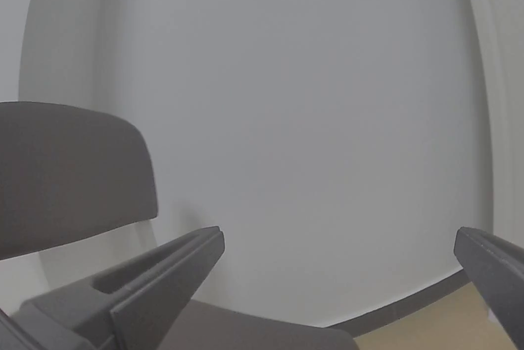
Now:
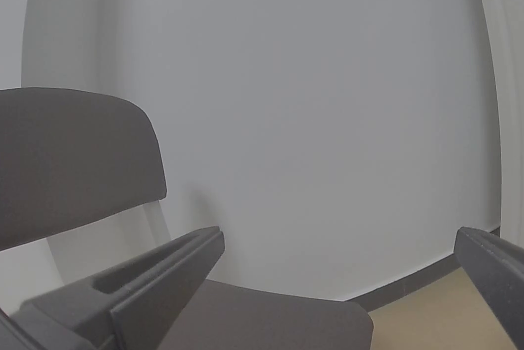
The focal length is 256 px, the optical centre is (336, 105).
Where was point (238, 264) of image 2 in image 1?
[226, 284]
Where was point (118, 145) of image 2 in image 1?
[112, 162]
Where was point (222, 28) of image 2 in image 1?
[220, 48]
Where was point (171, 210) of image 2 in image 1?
[163, 230]
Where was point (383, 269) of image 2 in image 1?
[372, 293]
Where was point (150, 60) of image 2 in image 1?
[147, 76]
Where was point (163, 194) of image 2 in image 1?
[154, 213]
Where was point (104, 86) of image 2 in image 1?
[100, 99]
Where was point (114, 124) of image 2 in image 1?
[108, 141]
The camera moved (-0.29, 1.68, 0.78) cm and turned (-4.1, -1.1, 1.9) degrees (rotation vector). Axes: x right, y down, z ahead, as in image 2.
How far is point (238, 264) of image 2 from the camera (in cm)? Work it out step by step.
In image 1: (226, 284)
Lens distortion: too large to triangulate
Estimated depth: about 61.0 cm
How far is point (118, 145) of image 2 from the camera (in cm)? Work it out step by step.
In image 1: (112, 162)
Lens distortion: too large to triangulate
Estimated depth: about 34.4 cm
